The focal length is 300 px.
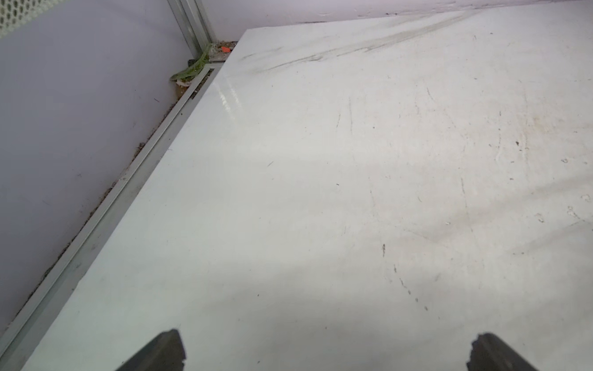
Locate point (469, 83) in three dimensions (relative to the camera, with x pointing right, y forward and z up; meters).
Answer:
(0.161, 0.259, 0.089)

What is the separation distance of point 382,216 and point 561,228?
10.5 centimetres

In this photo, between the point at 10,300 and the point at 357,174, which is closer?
the point at 357,174

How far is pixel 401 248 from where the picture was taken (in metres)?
0.179

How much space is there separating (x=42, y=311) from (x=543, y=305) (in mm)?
313

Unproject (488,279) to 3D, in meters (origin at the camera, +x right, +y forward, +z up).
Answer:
(0.107, 0.154, -0.049)

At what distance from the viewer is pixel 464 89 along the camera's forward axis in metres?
0.254

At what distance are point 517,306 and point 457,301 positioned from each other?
30 millimetres

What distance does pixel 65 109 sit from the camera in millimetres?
304

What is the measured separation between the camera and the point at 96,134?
33.4cm

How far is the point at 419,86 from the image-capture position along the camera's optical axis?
0.273 m

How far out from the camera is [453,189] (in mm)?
195

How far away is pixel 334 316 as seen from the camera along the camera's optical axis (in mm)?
165

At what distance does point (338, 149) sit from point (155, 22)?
0.317 m

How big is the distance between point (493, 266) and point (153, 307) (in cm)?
20.6

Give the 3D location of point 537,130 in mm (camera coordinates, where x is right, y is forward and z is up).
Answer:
(184, 206, 39)

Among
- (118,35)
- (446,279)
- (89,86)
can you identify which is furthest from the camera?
(118,35)

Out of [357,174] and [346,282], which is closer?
[346,282]

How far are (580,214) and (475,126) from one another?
92 millimetres

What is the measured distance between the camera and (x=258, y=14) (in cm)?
43.6

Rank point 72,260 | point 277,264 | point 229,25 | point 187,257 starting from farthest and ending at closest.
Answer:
1. point 229,25
2. point 72,260
3. point 187,257
4. point 277,264

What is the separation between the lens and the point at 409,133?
0.238m
